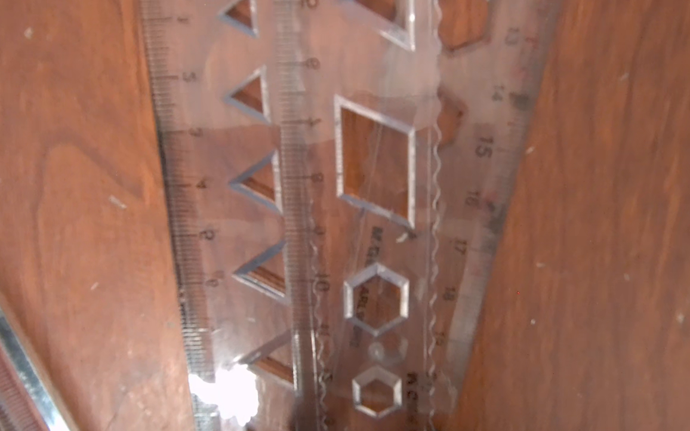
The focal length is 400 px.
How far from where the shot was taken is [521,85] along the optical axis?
0.079m

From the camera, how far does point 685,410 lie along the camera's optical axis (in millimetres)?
86

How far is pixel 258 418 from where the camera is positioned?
9.3 cm

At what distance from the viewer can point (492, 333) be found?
0.283 feet

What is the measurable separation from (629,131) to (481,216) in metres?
0.033

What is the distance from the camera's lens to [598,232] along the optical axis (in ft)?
0.267

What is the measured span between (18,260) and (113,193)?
27 mm

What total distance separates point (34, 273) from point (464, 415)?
101 mm

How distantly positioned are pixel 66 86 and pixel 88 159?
0.014m

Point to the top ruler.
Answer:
(375, 230)

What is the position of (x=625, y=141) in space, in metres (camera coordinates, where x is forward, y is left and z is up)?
(0.078, -0.057, 0.014)

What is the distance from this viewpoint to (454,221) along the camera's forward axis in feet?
0.273

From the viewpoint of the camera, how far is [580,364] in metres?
0.086

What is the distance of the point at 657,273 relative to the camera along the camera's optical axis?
0.268 feet

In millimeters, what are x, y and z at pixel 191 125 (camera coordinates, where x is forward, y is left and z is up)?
(85, 31, 17)
